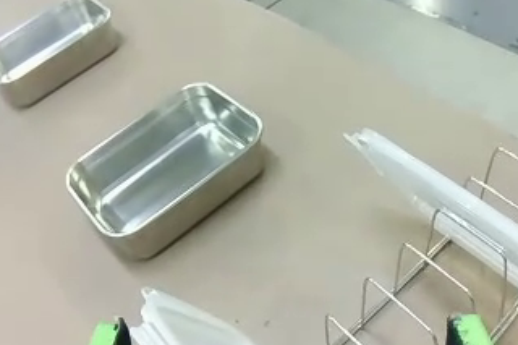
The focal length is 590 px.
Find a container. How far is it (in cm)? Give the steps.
Location: (144, 185)
Opposite edges: (94, 223), (248, 110)
Span in pixels = √((248 − 94)² + (223 − 110)²) = 191 px
Real span ≈ 19.4 cm
Distance = focal length × real span ÷ span in pixels = 590 × 19.4 ÷ 191 = 59.9 cm
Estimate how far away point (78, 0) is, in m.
0.835
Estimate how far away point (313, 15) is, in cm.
234.8
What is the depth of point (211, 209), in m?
0.556
